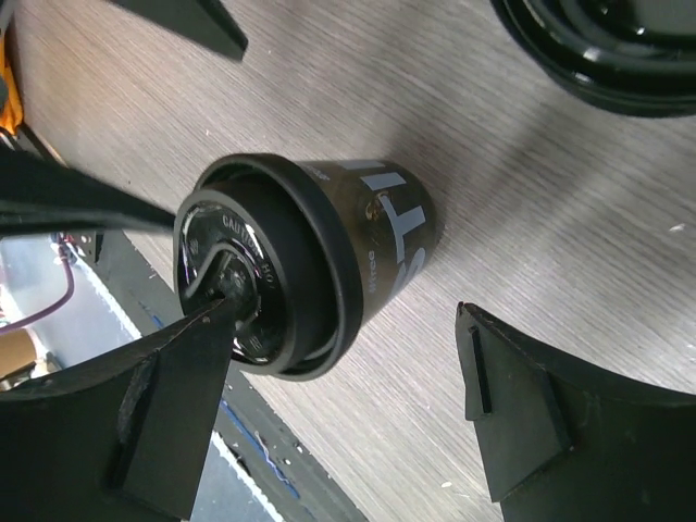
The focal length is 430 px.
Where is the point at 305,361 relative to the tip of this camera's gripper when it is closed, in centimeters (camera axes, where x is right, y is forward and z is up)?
(-1.4, 0.6, -1.9)

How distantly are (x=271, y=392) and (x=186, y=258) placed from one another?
0.222 metres

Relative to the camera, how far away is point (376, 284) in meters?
0.153

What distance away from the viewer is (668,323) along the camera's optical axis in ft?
0.538

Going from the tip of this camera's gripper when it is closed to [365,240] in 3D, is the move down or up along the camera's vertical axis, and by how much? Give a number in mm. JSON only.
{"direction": "up", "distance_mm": 25}

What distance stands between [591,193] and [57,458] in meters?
0.183

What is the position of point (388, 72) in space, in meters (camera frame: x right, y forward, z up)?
(0.019, 0.205, 0.091)

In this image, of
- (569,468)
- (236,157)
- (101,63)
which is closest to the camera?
(569,468)

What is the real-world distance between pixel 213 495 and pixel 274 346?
443mm

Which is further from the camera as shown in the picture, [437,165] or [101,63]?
[101,63]

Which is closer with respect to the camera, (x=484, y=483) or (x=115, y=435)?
(x=115, y=435)

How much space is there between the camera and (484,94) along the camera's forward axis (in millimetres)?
181

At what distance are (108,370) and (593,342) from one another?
0.184 m

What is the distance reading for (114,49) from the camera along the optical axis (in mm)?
348

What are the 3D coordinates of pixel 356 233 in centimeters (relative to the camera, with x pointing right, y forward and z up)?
(0.2, 14.4, 0.9)

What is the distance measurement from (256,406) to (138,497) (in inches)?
12.00

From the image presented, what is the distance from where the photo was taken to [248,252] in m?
0.137

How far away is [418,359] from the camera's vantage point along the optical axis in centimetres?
24.7

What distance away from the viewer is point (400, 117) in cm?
20.9

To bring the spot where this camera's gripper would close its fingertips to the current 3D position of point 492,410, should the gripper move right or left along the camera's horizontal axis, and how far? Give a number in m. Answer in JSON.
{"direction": "right", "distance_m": 0.040}

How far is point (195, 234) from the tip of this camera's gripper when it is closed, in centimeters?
6.0

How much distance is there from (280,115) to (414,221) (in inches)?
4.84

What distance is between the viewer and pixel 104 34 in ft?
1.152

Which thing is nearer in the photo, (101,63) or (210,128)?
(210,128)

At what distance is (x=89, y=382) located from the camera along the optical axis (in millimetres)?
74

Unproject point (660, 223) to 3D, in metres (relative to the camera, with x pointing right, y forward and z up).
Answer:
(0.115, 0.156, 0.014)

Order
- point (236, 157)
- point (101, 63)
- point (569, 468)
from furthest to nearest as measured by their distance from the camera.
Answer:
point (101, 63) > point (236, 157) > point (569, 468)
